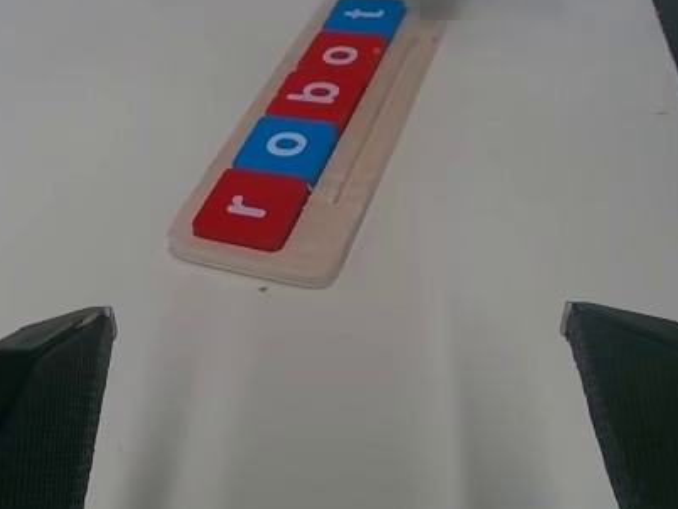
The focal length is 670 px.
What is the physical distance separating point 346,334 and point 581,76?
148 mm

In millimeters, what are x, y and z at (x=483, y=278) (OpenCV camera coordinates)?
(43, 7, 204)

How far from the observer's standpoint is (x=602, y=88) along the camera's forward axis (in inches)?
10.25

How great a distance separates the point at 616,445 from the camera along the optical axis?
0.304ft

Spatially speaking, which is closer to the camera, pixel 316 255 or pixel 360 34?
pixel 316 255

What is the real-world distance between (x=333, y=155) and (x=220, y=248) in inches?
2.19

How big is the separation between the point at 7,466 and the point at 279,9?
0.937ft

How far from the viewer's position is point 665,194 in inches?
8.78

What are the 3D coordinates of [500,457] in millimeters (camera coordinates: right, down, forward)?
(40, 51, 168)

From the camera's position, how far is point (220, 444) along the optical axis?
17.4 cm

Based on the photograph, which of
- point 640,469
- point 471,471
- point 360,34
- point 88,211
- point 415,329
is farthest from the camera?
point 360,34

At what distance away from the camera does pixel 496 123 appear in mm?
250

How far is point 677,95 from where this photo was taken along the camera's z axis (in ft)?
0.836

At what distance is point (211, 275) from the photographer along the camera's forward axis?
212 millimetres

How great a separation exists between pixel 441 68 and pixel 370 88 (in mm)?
32

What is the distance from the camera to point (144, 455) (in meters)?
0.173

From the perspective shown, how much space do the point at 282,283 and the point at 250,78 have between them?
0.367ft

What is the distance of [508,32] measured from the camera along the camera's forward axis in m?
0.289

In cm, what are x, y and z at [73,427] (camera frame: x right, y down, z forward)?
(-3.5, 2.3, 8.4)

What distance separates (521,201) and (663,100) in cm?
7.7

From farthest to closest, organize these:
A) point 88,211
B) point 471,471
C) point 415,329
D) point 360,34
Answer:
point 360,34 → point 88,211 → point 415,329 → point 471,471

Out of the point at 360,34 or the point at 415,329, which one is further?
the point at 360,34

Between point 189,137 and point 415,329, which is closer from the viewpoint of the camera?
point 415,329
